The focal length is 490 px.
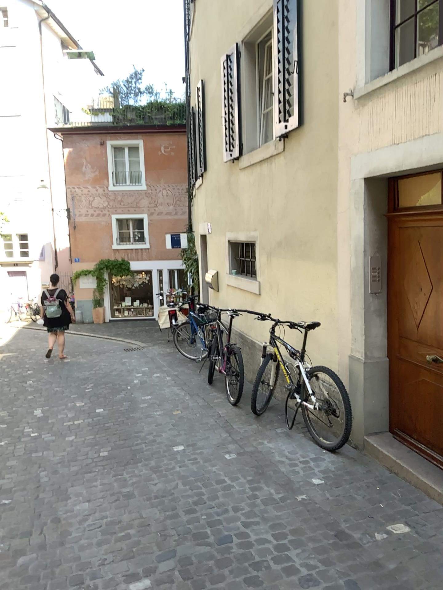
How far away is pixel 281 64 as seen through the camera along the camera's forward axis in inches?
187

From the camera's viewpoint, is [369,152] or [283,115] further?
[283,115]

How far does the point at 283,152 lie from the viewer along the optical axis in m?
4.97

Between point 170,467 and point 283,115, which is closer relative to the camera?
point 170,467

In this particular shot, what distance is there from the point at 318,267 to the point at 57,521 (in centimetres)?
282

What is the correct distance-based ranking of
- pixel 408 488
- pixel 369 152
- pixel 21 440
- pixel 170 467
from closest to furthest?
pixel 408 488, pixel 369 152, pixel 170 467, pixel 21 440

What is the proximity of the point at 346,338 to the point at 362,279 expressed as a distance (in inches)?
20.8

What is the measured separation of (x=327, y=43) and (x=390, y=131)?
54.0 inches

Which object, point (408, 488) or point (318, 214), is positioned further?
point (318, 214)

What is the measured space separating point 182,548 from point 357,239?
2.39m

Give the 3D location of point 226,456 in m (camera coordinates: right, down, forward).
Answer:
(0.03, 1.31, 3.95)

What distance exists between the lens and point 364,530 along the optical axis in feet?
9.00

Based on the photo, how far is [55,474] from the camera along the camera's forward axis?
12.5ft

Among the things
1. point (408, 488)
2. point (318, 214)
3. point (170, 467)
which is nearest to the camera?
point (408, 488)

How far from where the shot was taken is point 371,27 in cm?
353

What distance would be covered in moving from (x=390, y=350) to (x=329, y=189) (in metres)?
1.40

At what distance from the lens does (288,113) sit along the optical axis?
4.69 meters

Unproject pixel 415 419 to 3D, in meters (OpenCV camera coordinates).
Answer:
(1.37, 0.90, 3.49)

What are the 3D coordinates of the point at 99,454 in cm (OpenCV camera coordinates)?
(-105, 137, 419)

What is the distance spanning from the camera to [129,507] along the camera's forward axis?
324 centimetres

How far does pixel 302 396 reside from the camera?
4.28 m

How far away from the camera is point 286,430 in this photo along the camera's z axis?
4.46 meters

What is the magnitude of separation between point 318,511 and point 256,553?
1.81 feet
